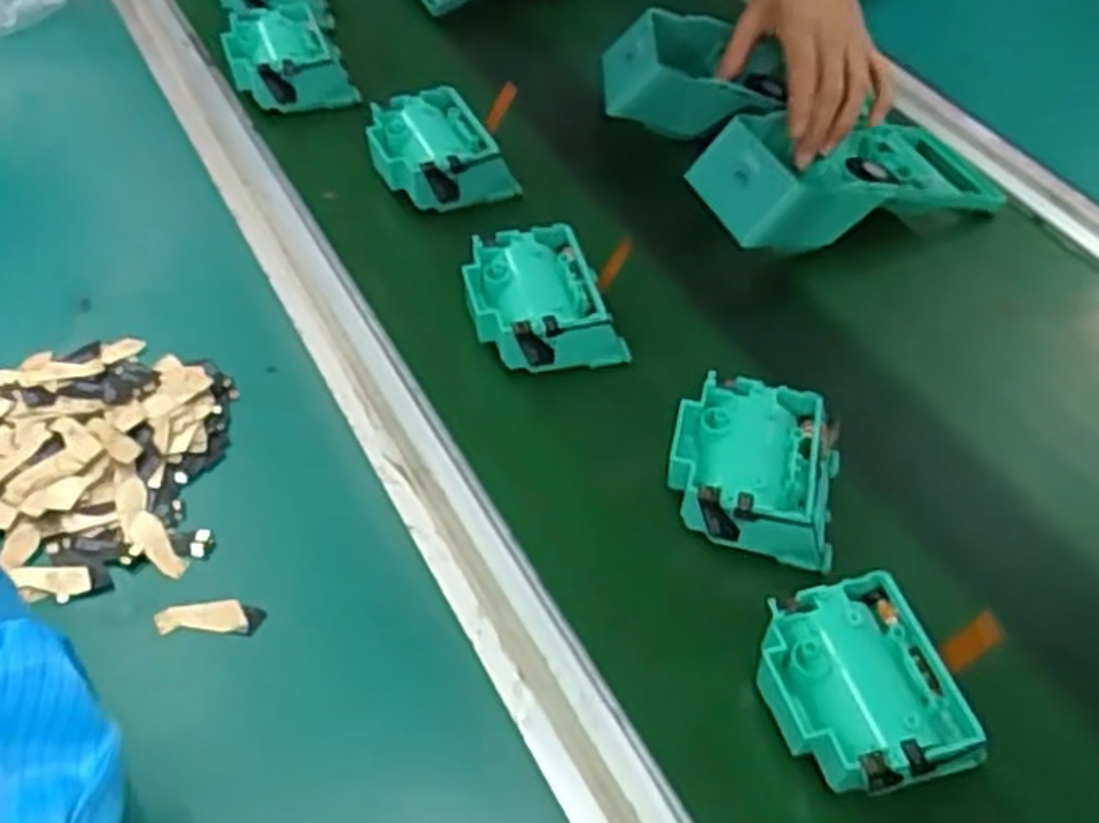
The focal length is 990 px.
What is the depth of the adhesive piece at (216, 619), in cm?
42.3
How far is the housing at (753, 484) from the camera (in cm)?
46.1
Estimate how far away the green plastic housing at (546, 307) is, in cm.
53.0
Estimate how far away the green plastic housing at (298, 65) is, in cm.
67.4
